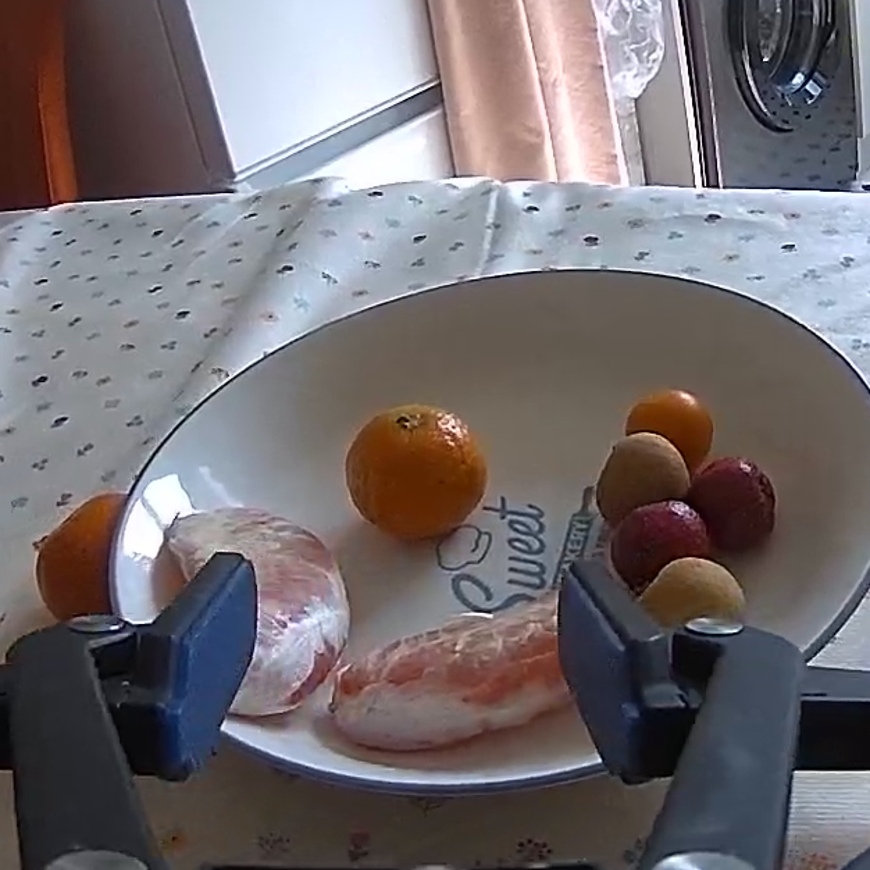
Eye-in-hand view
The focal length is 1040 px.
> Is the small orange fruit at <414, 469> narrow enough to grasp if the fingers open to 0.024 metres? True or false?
False.
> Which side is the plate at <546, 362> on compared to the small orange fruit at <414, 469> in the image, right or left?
right
